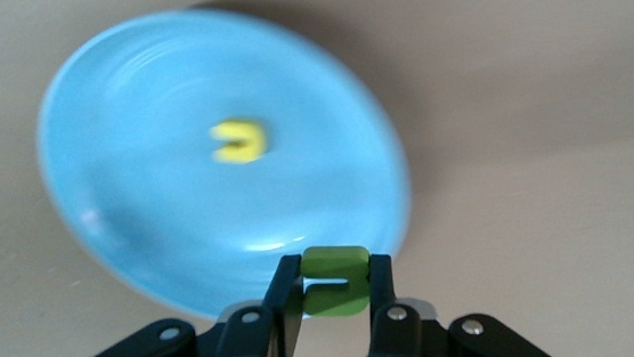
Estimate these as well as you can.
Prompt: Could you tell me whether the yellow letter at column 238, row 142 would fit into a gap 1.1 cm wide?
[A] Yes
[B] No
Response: B

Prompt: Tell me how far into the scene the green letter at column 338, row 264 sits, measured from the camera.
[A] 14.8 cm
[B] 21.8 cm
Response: A

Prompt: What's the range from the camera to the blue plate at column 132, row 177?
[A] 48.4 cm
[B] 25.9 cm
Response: B

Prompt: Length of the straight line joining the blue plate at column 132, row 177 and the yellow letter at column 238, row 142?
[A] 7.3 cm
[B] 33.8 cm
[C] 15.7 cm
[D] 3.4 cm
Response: A

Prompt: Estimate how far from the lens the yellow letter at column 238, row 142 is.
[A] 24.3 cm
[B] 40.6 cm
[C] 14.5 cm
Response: A

